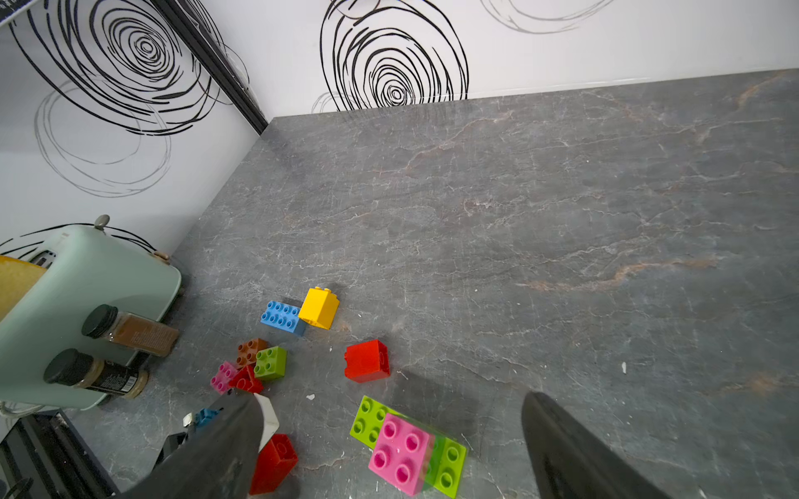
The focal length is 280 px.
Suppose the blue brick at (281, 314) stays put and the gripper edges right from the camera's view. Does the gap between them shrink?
no
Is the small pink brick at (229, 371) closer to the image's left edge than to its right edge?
yes
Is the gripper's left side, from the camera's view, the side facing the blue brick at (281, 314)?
yes
